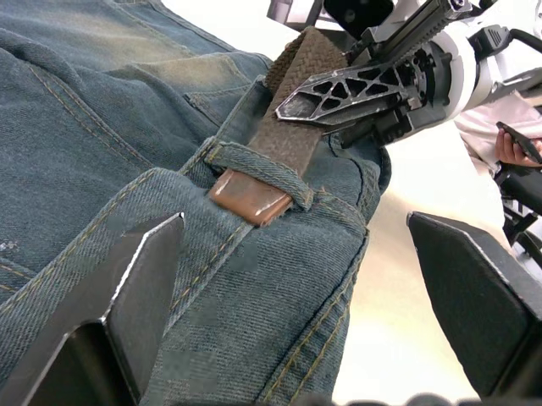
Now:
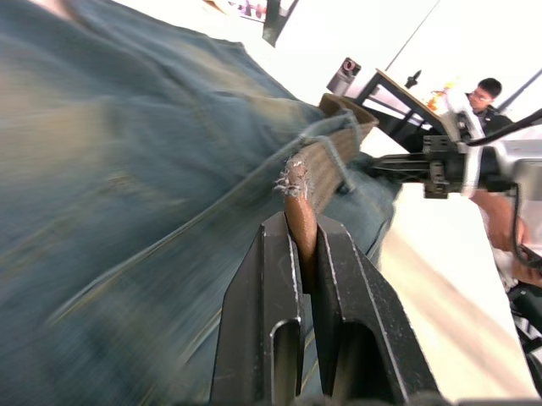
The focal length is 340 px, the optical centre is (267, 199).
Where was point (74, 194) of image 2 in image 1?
out of view
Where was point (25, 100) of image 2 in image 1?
out of view
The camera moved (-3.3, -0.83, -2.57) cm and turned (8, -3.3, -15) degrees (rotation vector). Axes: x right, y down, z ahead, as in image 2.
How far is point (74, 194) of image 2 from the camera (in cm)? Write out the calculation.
In image 1: out of view, so can't triangulate
Depth by eye ≈ 15.8 cm
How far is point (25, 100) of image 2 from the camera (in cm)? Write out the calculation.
In image 1: out of view, so can't triangulate
Depth by eye ≈ 19.0 cm
